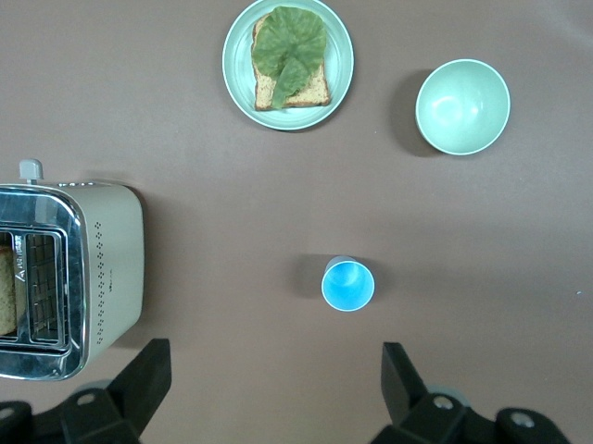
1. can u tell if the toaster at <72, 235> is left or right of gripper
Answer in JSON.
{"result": "left"}
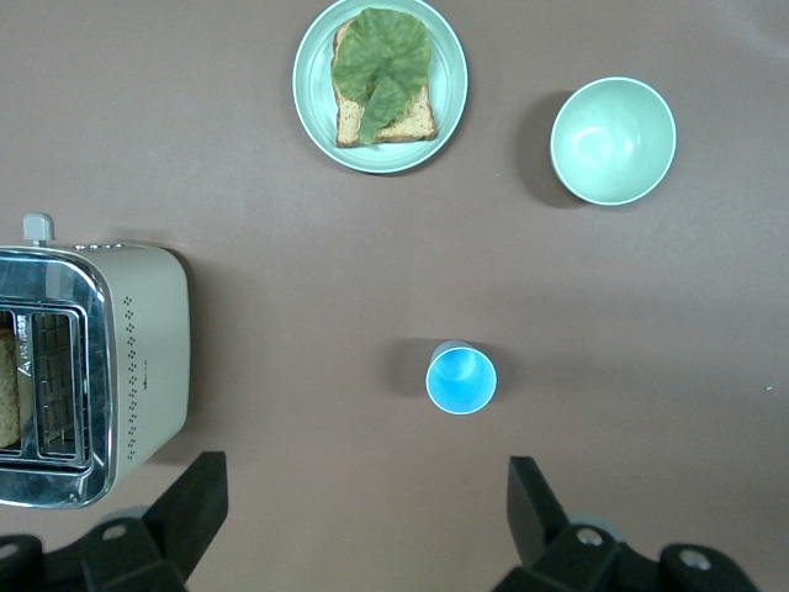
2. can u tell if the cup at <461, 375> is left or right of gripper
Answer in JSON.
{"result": "right"}
